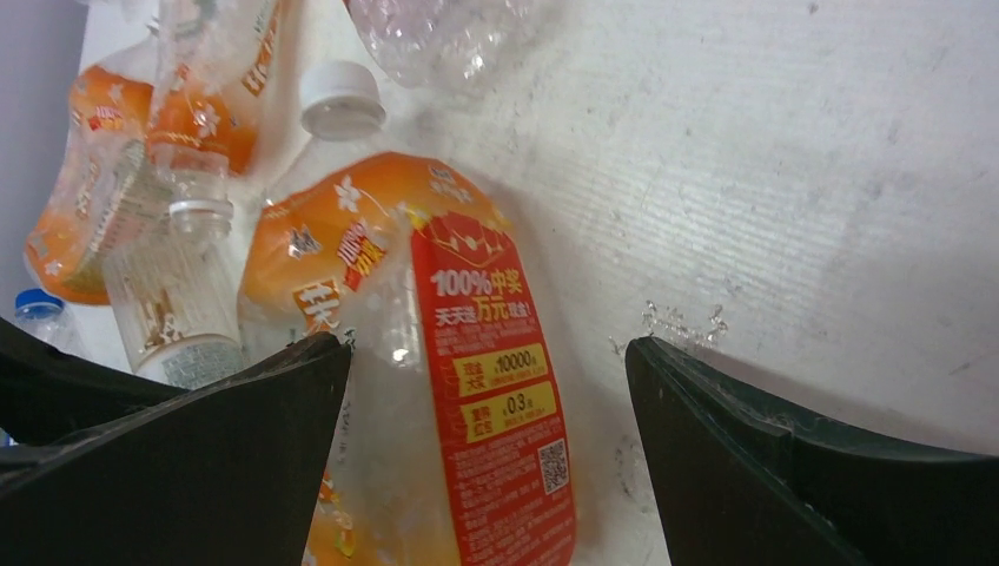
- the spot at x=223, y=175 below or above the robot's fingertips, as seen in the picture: Above
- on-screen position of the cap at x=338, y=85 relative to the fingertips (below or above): Above
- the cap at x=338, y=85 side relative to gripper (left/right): Left
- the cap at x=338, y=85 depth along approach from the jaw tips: 9.0cm
